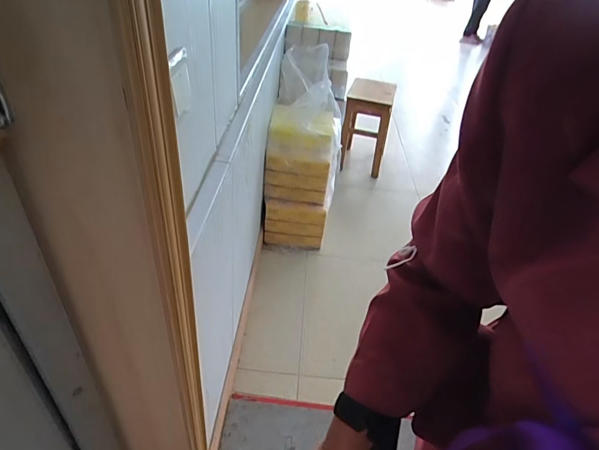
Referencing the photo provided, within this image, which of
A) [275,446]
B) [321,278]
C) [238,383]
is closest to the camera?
[275,446]

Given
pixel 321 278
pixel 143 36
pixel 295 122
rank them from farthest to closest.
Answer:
pixel 321 278 → pixel 295 122 → pixel 143 36

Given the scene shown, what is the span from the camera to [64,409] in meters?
0.58

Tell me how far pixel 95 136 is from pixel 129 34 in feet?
0.36

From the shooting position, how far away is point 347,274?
1882mm

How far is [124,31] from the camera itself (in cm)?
34.0

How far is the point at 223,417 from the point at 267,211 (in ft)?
2.78

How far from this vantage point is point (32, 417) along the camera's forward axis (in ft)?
1.70

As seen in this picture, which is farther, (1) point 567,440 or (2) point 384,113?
(2) point 384,113

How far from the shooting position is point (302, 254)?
1.89m

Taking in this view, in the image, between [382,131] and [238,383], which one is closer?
[238,383]

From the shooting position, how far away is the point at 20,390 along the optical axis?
19.01 inches

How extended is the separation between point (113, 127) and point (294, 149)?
51.85 inches

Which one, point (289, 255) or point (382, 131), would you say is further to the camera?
point (382, 131)

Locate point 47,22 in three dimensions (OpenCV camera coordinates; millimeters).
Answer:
(-219, -175, 355)

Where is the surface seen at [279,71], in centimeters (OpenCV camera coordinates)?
(-9.0, -68.8, 183.1)

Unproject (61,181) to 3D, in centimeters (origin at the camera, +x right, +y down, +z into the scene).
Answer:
(-25.5, -4.6, 43.7)

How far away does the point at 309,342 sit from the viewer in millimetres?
1480

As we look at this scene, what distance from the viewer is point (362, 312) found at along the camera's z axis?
1688 millimetres

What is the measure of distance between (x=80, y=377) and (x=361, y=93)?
1.97 metres

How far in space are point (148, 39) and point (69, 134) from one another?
0.12 metres

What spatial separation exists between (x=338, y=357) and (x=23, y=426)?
3.447 ft

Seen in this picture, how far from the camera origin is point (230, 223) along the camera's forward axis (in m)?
1.69
